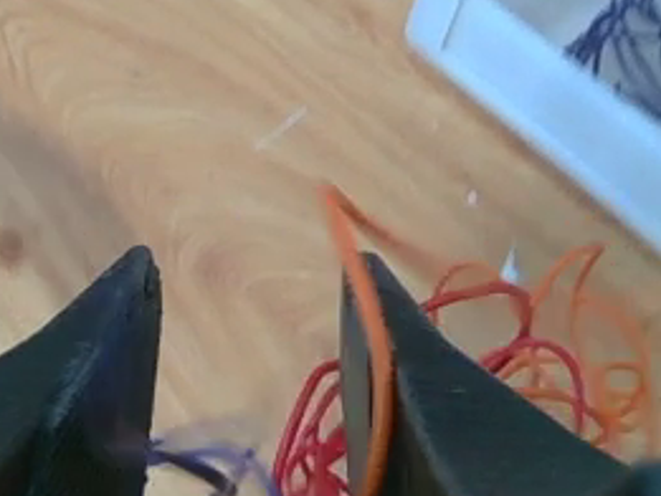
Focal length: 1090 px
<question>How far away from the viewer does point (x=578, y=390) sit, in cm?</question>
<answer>31.5 centimeters from the camera.</answer>
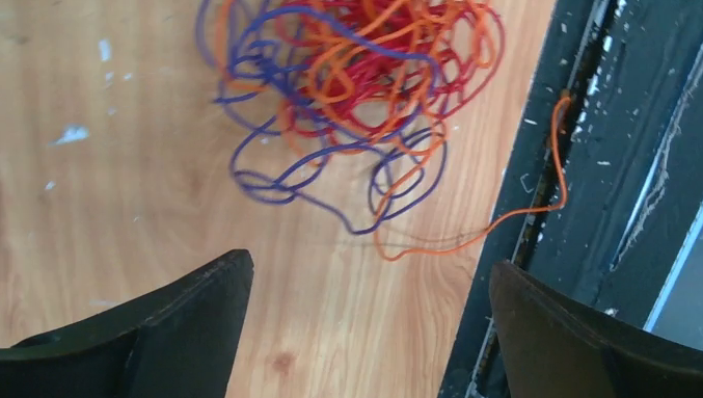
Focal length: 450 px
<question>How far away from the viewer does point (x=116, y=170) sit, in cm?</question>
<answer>22.1 centimeters from the camera.</answer>
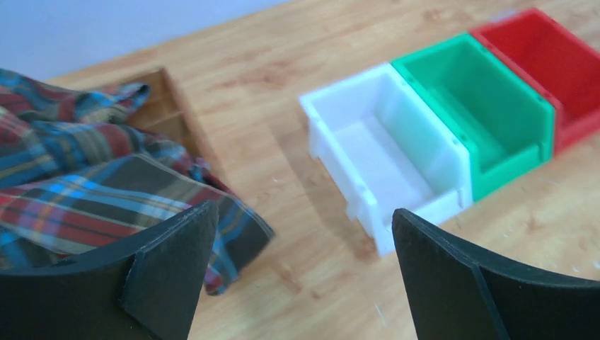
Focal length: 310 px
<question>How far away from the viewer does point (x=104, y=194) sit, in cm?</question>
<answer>21.0 centimeters from the camera.</answer>
